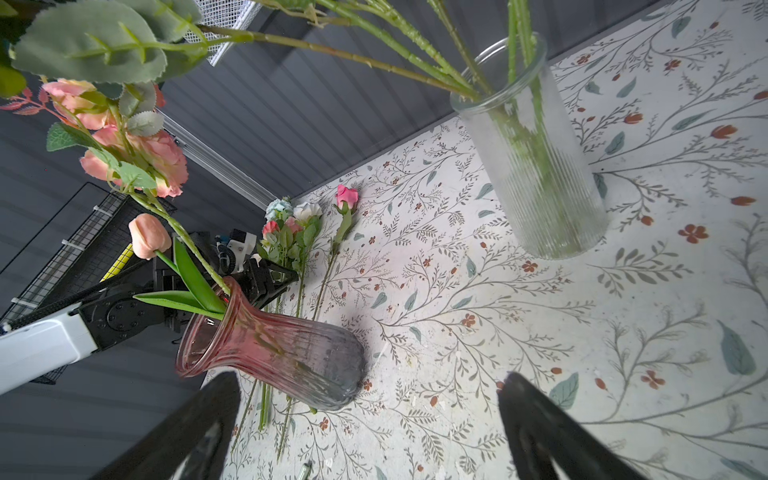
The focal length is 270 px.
**If this photo were mirrored horizontally, would the pink vase appear to the left or right of the pink rose located at (x=150, y=237)?**
left

**Keeping the pink rose located at (x=150, y=237) visible while masking the pink vase, from which side of the image should a card slide in: right or left?**
right

